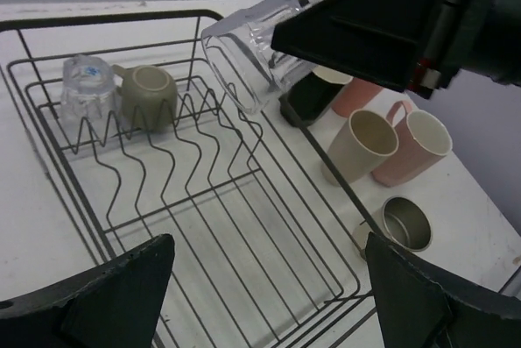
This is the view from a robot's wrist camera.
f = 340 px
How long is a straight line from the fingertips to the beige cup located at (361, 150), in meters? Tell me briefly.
The distance separating the beige cup located at (361, 150) from the fingertips is 0.326 m.
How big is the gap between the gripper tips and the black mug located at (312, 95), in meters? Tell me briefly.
The black mug located at (312, 95) lies roughly 0.387 m from the fingertips.
